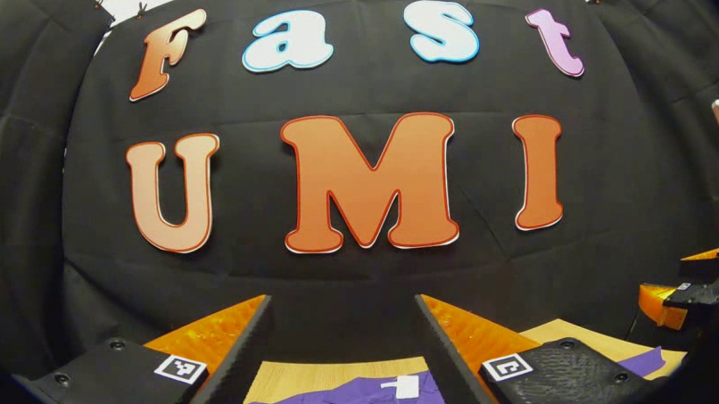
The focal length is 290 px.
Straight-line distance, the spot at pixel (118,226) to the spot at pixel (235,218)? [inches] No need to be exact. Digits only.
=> 16
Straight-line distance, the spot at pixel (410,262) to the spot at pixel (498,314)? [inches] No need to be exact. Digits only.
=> 13
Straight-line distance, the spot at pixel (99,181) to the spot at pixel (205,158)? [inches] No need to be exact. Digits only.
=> 17
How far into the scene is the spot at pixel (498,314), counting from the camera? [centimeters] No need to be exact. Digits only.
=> 67
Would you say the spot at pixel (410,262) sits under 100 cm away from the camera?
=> yes
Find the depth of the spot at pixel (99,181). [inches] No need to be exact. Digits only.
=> 24
